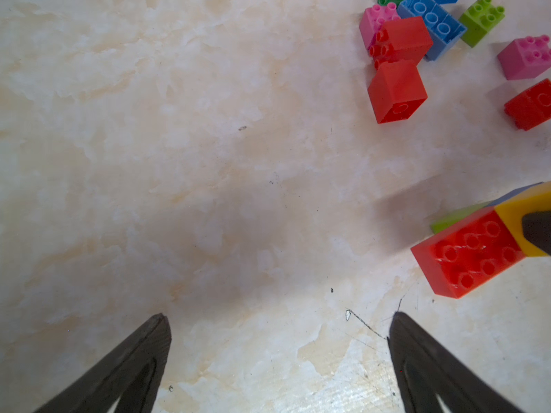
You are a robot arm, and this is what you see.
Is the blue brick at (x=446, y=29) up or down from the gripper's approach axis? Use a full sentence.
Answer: In gripper coordinates, the vertical direction toward the blue brick at (x=446, y=29) is up.
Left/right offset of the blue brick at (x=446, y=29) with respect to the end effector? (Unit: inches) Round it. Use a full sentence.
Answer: Measured sideways from the fingers, the position of the blue brick at (x=446, y=29) is 7in to the right.
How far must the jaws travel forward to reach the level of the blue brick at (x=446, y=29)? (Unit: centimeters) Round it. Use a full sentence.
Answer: In the pointing direction, the distance still to close between the jaws and the blue brick at (x=446, y=29) is 22cm.
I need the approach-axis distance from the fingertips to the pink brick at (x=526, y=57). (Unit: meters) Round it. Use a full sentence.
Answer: The approach depth from the fingertips to the pink brick at (x=526, y=57) is about 0.20m.
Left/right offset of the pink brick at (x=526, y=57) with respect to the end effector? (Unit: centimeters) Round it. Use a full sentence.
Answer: Lining my fingers up with the pink brick at (x=526, y=57) takes a sideways move of 25cm to the right.
